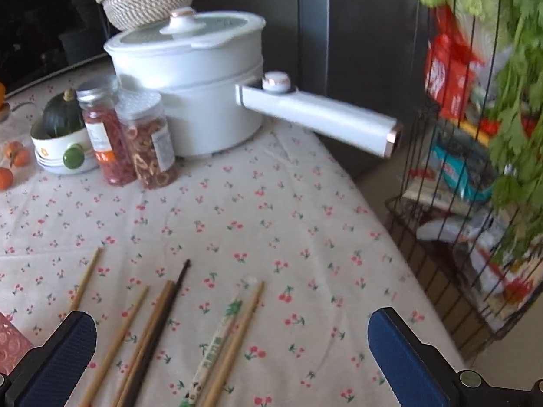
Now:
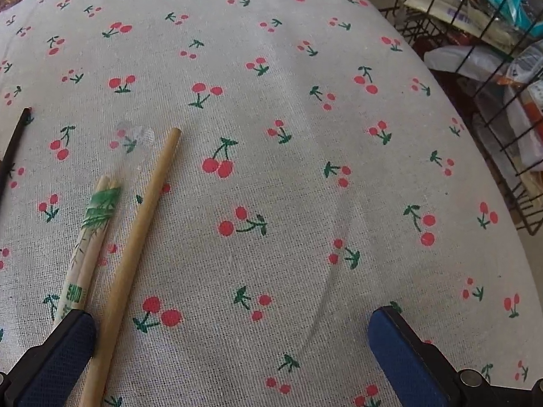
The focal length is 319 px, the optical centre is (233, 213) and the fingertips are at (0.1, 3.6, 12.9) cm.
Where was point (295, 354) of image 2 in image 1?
[314, 371]
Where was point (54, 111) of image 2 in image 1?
[204, 264]
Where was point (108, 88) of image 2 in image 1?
[233, 258]
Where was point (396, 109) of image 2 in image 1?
[370, 271]
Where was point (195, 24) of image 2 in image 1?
[275, 228]
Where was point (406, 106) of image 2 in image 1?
[376, 270]
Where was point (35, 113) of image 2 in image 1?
[192, 262]
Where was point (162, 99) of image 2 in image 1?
[260, 267]
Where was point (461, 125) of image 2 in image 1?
[408, 276]
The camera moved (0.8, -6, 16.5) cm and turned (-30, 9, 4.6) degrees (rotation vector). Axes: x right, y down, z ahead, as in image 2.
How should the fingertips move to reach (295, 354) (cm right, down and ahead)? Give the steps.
Match in image 1: (314, 371)
Lens distortion: too large to triangulate
Depth ≈ 10.3 cm
Right of the camera ≈ 2.2 cm
Down from the camera ≈ 5.0 cm
Offset = (right, down, depth) - fingertips = (2.2, 5.0, 10.3) - (0.1, 3.6, 12.9) = (2.1, 1.4, -2.6) cm
Is that point where the fingertips would close? maybe
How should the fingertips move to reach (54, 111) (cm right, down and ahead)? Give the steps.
Match in image 1: (204, 264)
Lens distortion: too large to triangulate
Depth ≈ 13.6 cm
Right of the camera ≈ -9.0 cm
Down from the camera ≈ -5.1 cm
Offset = (right, down, depth) - fingertips = (-9.0, -5.1, 13.6) - (0.1, 3.6, 12.9) = (-9.1, -8.7, 0.7) cm
Is that point where the fingertips would close? no
